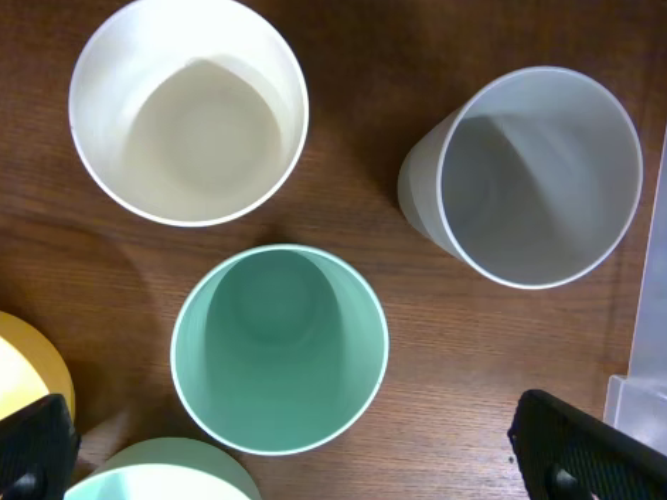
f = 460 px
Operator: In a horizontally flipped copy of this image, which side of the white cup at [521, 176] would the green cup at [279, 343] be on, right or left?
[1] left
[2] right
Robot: 2
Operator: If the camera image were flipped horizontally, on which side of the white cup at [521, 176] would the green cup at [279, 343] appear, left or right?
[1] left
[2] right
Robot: 2
